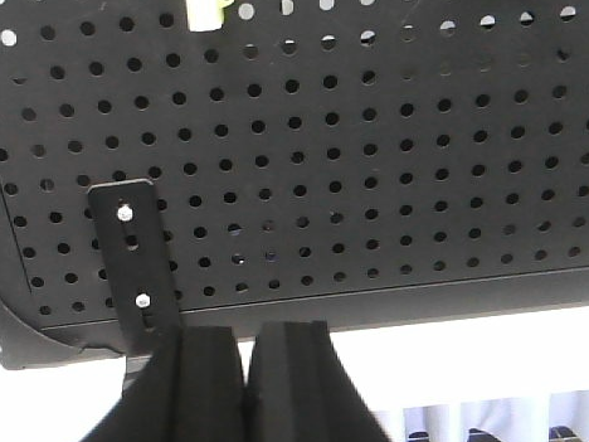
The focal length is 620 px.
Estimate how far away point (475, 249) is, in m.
0.296
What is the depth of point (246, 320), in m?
0.310
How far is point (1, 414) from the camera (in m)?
0.304
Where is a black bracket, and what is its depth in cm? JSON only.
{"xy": [123, 207], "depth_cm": 27.9}
